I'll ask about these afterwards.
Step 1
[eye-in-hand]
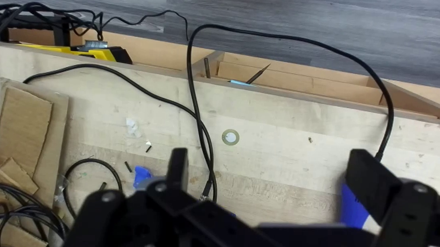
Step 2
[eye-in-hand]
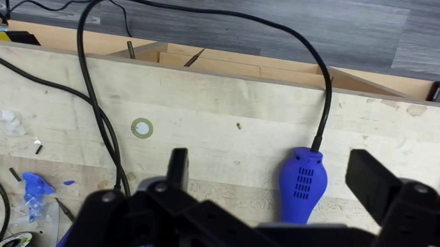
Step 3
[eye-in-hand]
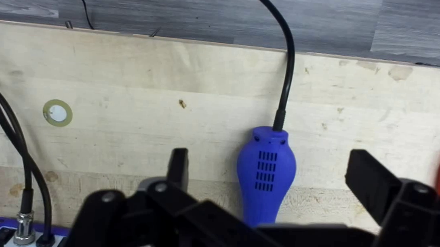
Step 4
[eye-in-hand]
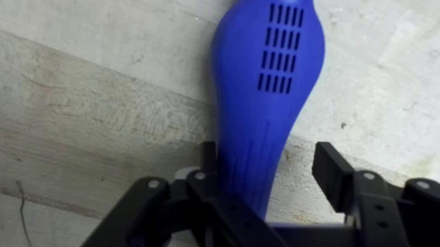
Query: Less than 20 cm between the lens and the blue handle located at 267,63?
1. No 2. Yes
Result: 2. Yes
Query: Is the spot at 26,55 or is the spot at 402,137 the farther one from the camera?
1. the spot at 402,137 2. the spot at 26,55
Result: 1. the spot at 402,137
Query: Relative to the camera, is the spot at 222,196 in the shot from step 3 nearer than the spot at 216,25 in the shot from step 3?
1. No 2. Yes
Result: 2. Yes
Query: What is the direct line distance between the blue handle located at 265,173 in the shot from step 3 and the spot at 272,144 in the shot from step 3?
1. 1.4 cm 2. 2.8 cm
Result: 2. 2.8 cm
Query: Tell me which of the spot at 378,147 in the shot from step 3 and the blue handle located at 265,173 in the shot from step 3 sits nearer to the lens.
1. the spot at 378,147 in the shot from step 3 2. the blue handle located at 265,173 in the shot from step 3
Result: 2. the blue handle located at 265,173 in the shot from step 3
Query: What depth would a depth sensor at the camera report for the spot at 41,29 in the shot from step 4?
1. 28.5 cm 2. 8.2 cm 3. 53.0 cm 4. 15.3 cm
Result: 4. 15.3 cm
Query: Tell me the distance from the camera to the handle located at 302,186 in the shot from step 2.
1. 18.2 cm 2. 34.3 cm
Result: 2. 34.3 cm
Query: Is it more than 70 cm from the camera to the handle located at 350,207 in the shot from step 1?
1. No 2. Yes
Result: 1. No
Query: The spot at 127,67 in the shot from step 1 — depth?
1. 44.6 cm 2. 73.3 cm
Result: 1. 44.6 cm
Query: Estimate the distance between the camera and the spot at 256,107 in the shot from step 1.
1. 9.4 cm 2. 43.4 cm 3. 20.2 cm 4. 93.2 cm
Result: 2. 43.4 cm
